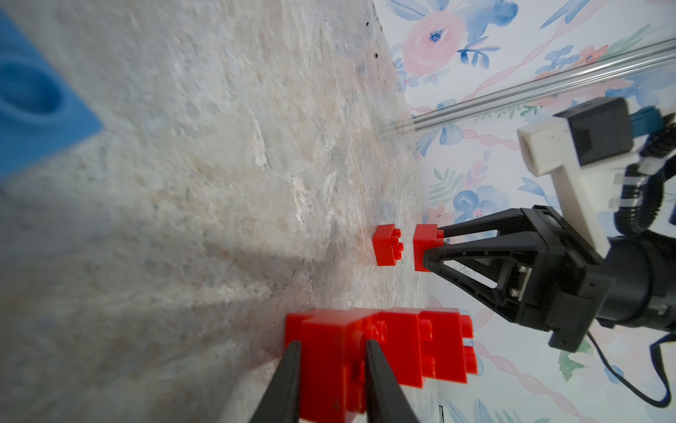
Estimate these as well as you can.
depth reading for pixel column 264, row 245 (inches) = 4.3
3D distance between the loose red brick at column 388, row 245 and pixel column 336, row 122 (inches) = 4.9
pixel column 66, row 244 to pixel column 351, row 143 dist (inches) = 7.9
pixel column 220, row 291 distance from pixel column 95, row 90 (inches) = 2.6
